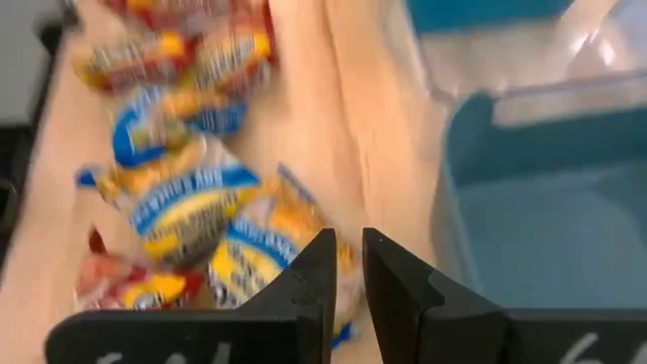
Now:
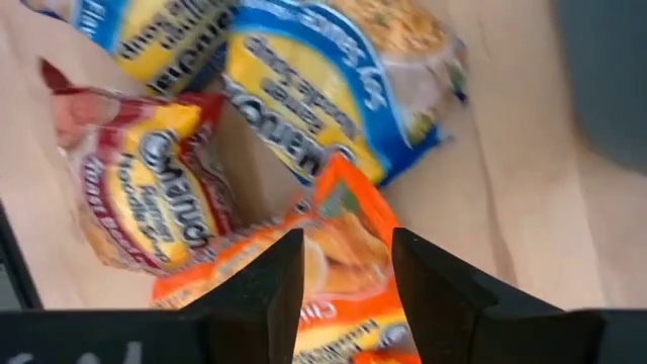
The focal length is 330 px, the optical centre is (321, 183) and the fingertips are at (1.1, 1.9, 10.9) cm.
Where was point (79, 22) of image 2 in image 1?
[131, 216]
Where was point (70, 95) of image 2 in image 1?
[101, 256]
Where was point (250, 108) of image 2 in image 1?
[219, 289]
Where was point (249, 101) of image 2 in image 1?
[220, 284]
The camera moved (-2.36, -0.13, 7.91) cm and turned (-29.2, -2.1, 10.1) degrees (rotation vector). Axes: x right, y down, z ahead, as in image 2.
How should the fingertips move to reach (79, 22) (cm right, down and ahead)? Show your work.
In image 1: (131, 216)
Lens distortion: small
With the camera's turn undone = (131, 216) rotated by (29.2, 2.1, -10.1) degrees = (130, 77)
Shift in y = 77 - 22 = 55 px
Pixels from centre = 77 - 183 = -106 px
Depth = (focal length * move down - pixels from centre * move ahead) / shift = (330 * (-0.13) - (-106) * 7.91) / 55 = (-42.9 - (-838.46)) / 55 = 795.56 / 55 = 14.5 cm
Right of the camera: about -10.8 cm
Down from the camera: about -7.2 cm
Offset = (right, down, depth) - fingertips = (-10.8, -7.2, 14.5) - (1.1, 1.9, 10.9) = (-11.9, -9.1, 3.6) cm
Would closing now pinch that exact spot? no
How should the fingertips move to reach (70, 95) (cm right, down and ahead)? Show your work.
In image 1: (101, 256)
Lens distortion: small
With the camera's turn undone = (101, 256) rotated by (29.2, 2.1, -10.1) degrees = (121, 121)
Shift in x = 121 - 70 = 51 px
Pixels from centre = 121 - 321 = -200 px
Depth = (focal length * move right - pixels from centre * move ahead) / shift = (330 * (-2.36) - (-200) * 7.91) / 51 = (-778.8 - (-1582)) / 51 = 803.2 / 51 = 15.7 cm
Right of the camera: about -12.1 cm
Down from the camera: about -4.3 cm
Offset = (right, down, depth) - fingertips = (-12.1, -4.3, 15.7) - (1.1, 1.9, 10.9) = (-13.2, -6.2, 4.8) cm
Would closing now pinch that exact spot? no
